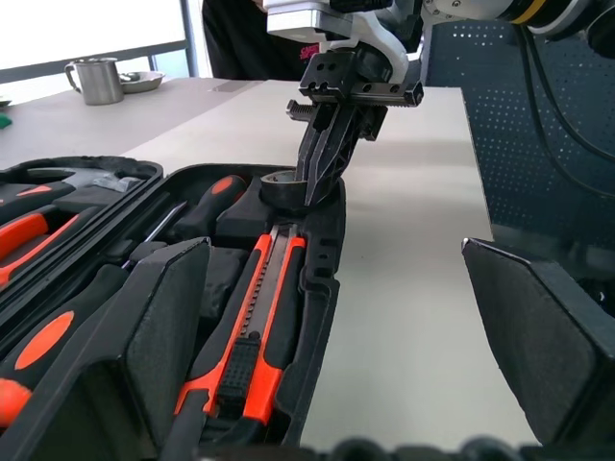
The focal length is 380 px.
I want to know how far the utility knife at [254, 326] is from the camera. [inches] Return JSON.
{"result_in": 6.9}
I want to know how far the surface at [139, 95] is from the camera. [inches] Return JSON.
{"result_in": 28.2}
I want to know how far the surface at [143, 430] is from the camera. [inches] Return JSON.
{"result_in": 2.6}
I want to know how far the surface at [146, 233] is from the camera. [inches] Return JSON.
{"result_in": 9.7}
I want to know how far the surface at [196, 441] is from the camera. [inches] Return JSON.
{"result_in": 5.1}
